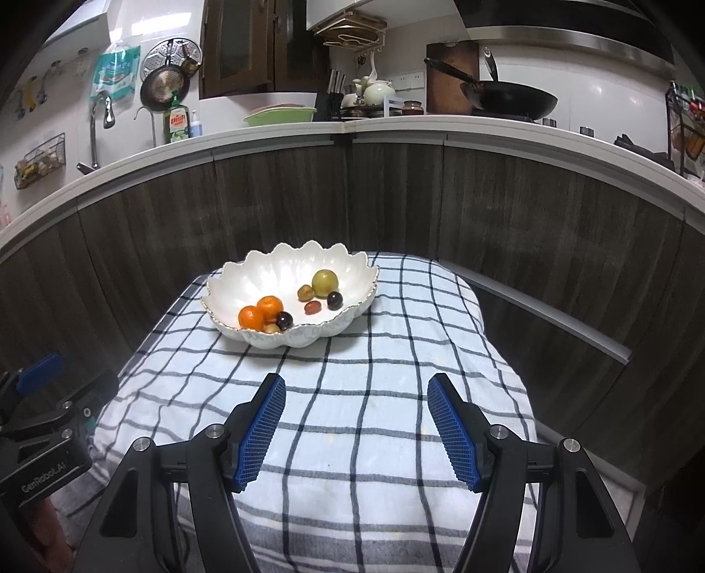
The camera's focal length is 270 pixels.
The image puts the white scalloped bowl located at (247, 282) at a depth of 18.8 inches.
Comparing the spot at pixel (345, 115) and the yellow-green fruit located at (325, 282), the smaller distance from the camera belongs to the yellow-green fruit located at (325, 282).
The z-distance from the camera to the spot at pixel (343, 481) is 8.2 inches.
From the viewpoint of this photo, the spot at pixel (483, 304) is 25.6 inches away.
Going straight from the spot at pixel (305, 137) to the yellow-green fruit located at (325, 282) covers 21.3 inches.
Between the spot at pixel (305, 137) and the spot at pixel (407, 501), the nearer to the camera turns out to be the spot at pixel (407, 501).
